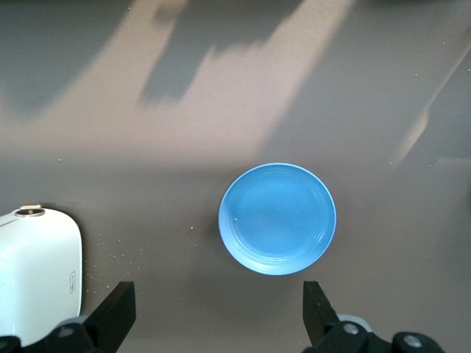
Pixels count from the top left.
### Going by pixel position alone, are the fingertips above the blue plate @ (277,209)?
No.

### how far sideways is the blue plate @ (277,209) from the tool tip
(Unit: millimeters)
78 millimeters right, more or less.

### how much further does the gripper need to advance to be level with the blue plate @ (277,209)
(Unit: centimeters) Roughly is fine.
Estimated 34 centimeters.

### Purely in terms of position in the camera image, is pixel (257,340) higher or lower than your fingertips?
In the camera image, pixel (257,340) appears lower than the fingertips.

